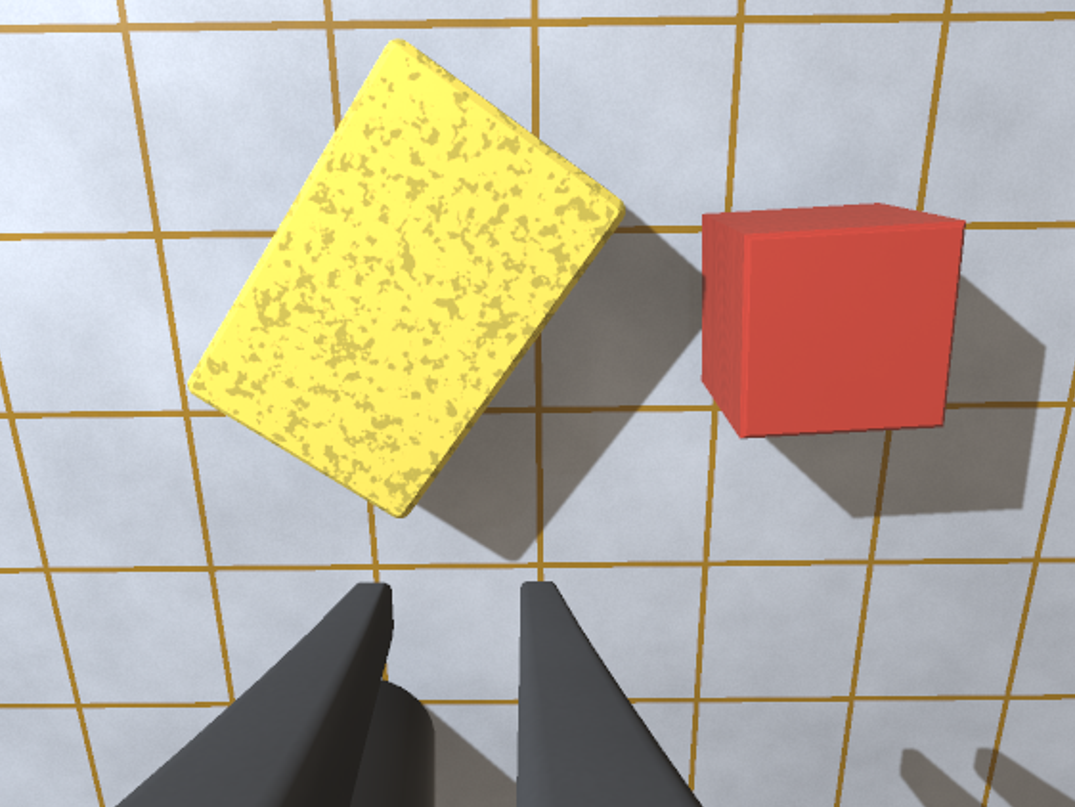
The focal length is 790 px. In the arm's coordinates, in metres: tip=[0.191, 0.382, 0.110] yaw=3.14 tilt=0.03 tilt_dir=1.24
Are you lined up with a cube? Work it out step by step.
Cube: pixel (829, 318)
Going straight down, the gripper lands at: (494, 380)
Gap right in the image ≈ 0.080 m
Gap up in the image ≈ 0.019 m
Image right, in the arm's axes = (cos(yaw), sin(yaw)) = (cos(3.14), sin(3.14)) = (-1.000, 0.002)
Image up, in the arm's axes = (-sin(yaw), cos(yaw)) = (-0.002, -1.000)
Move = gap right × image right + gap up × image up = 0.080 × (-1.000, 0.002) + 0.019 × (-0.002, -1.000) = (-0.080, -0.019) m
Goal = tip + move = (0.191, 0.382) + (-0.080, -0.019) = (0.111, 0.363) m
Length of the move = √((-0.080)² + (-0.019)²) = 0.082 m
Lined up (within 0.02 m)? 0.082 ≥ 0.02, so no
